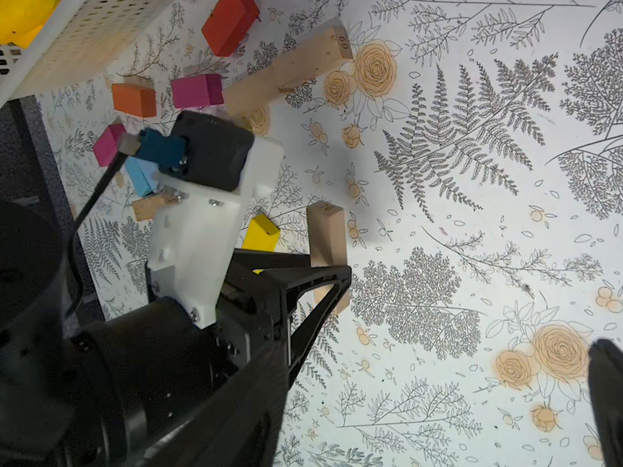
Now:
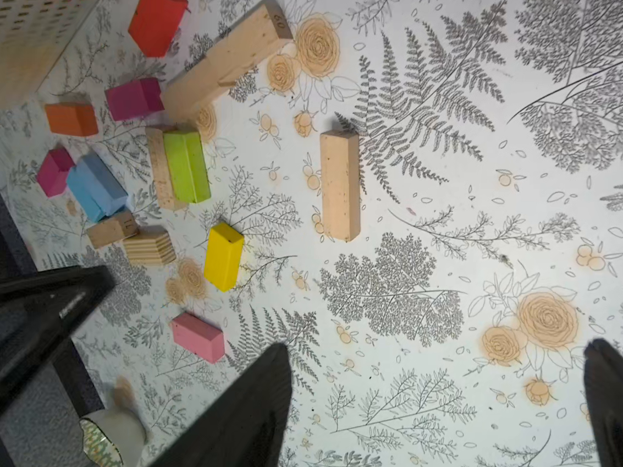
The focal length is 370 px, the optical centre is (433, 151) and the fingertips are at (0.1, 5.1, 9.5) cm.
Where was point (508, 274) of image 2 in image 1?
[529, 303]
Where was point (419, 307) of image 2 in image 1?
[439, 321]
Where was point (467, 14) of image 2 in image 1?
[519, 61]
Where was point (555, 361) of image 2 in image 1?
[564, 391]
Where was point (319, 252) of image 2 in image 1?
[350, 255]
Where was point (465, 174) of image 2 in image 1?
[499, 204]
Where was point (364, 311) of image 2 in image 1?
[385, 316]
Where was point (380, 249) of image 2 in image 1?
[408, 261]
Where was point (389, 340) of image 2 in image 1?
[406, 347]
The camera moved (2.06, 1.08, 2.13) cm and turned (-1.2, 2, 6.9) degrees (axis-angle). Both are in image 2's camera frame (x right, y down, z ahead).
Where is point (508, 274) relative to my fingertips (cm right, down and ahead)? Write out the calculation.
In image 1: (529, 303)
Lens distortion: small, but non-square pixels can throw off triangulation
Depth ~ 25.1 cm
Right of the camera ~ 5.1 cm
Down from the camera ~ 7.8 cm
Offset = (right, down, depth) - fingertips = (5.1, 7.8, 25.1) - (0.1, 5.1, 9.5) = (5.0, 2.7, 15.6) cm
Would closing now pinch that exact spot? no
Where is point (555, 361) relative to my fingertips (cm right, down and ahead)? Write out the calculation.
In image 1: (564, 391)
Lens distortion: small, but non-square pixels can throw off triangulation
Depth ~ 25.2 cm
Right of the camera ~ 8.3 cm
Down from the camera ~ 13.3 cm
Offset = (right, down, depth) - fingertips = (8.3, 13.3, 25.2) - (0.1, 5.1, 9.5) = (8.2, 8.2, 15.7) cm
Would closing now pinch that exact spot? no
